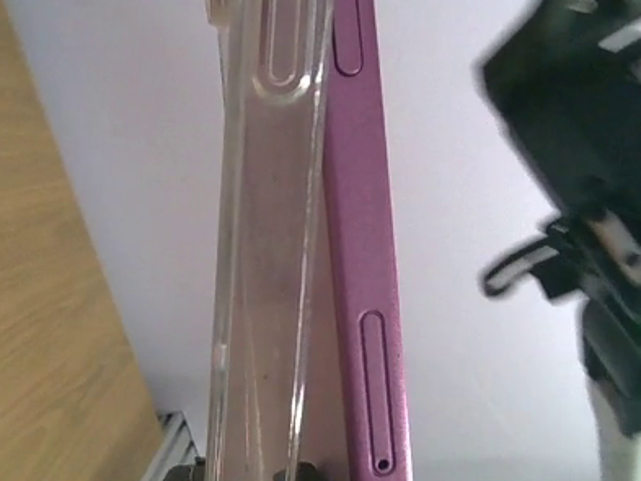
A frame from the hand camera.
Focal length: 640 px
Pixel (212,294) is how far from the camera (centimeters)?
Pixel (212,294) sits about 75.1 cm away.

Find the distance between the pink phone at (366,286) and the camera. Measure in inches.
Approximately 3.9 in.

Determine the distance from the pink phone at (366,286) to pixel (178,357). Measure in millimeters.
Roughly 707 mm in a straight line.

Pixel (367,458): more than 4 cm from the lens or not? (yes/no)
yes

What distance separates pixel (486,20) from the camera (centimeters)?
It's roughly 69.0 cm from the lens.

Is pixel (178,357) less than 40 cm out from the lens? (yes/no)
no

